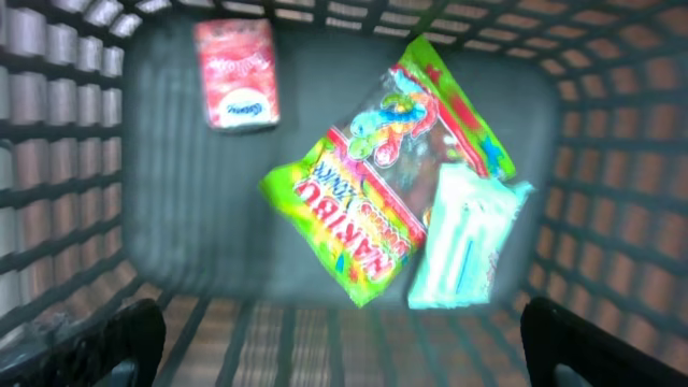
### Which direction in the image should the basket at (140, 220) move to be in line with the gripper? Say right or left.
right

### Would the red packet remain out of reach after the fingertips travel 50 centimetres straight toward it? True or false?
false

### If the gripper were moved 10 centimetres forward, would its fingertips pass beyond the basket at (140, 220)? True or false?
false

